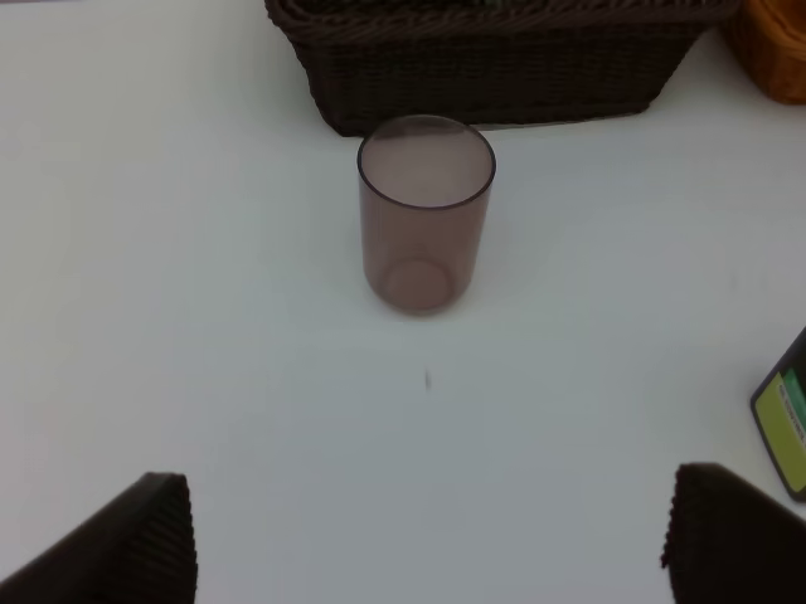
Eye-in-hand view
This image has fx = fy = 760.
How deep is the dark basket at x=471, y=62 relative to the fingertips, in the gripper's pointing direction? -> About 39.3 centimeters, forward only.
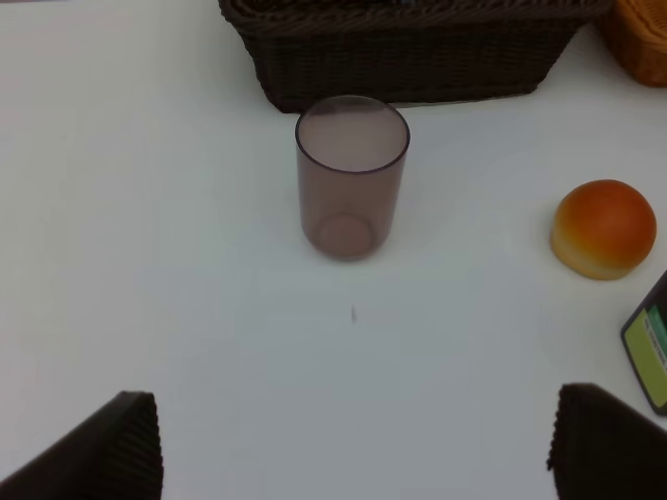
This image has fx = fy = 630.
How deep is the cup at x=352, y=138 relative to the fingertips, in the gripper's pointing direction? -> About 29.3 centimeters, forward only.
